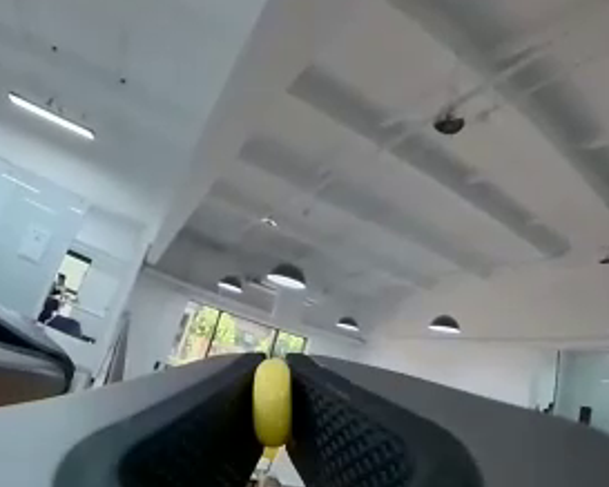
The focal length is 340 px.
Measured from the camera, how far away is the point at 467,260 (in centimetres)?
595.1

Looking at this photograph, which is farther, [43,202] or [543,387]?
[543,387]

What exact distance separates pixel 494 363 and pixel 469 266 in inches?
70.54

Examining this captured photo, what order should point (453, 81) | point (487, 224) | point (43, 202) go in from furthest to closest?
point (487, 224) > point (43, 202) > point (453, 81)

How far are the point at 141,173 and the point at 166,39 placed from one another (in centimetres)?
261.5

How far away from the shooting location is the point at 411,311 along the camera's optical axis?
24.600 ft

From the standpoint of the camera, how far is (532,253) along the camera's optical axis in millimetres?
5330

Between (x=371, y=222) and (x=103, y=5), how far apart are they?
457.6cm

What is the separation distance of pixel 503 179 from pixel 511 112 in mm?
1402

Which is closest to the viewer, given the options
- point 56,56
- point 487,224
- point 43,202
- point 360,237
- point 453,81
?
point 453,81

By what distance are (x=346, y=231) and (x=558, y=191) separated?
335.4 centimetres

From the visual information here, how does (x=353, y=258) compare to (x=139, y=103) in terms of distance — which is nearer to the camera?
(x=139, y=103)

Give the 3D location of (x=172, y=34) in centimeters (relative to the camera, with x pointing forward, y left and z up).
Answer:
(267.7, 125.2, 196.7)

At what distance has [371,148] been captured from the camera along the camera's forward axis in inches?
151.07

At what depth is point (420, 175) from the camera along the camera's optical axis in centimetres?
408.3

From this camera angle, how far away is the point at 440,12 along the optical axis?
2017 mm

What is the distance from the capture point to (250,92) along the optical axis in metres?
1.180

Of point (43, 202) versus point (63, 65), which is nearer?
point (63, 65)

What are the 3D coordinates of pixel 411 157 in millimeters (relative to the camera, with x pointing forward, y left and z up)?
(3660, -1222, 942)

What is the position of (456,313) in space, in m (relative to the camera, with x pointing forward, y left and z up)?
(6.598, -3.023, -1.455)

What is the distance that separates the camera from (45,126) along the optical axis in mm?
4113

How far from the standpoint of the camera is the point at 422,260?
6452mm

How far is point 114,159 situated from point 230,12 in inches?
132.33
